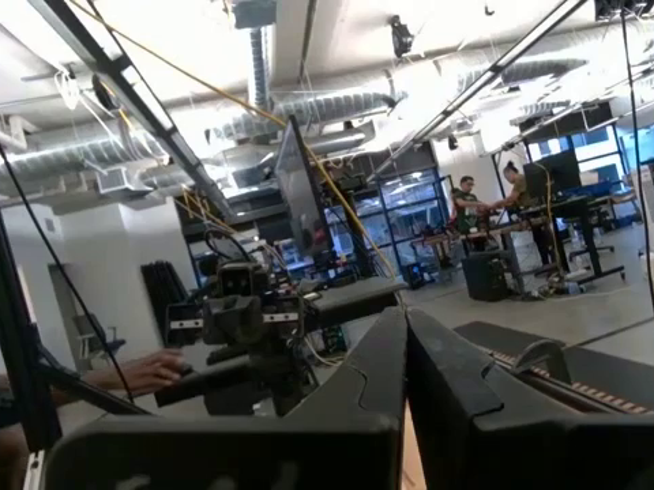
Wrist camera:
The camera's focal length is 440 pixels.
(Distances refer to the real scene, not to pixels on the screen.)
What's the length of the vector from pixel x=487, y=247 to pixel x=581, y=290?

Roughly 122 cm

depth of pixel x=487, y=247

Roughly 519 cm

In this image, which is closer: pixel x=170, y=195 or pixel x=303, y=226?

Pixel x=303, y=226

